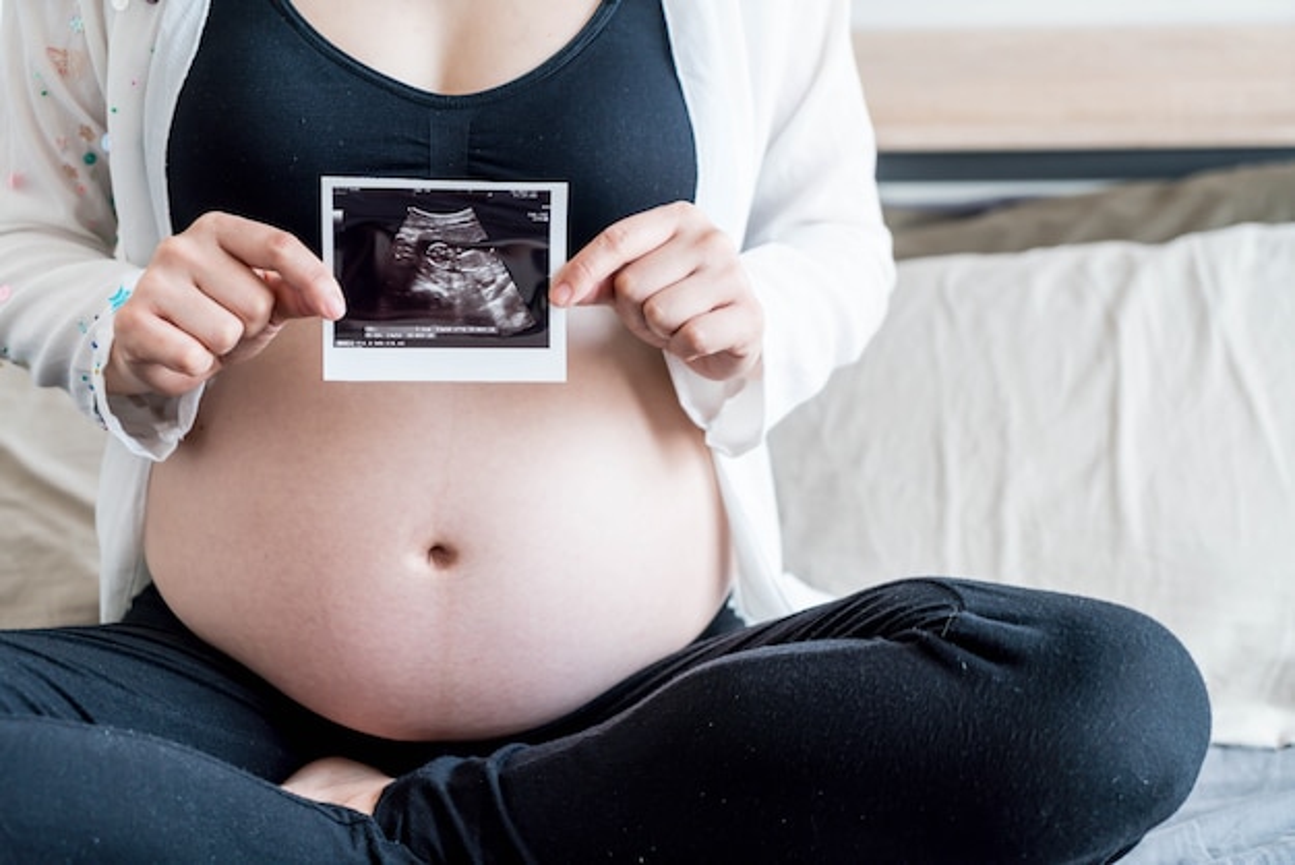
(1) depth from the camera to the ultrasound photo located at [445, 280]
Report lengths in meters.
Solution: 1.187 meters.
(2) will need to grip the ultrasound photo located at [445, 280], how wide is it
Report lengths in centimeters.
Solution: That'd be about 10.2 centimeters.
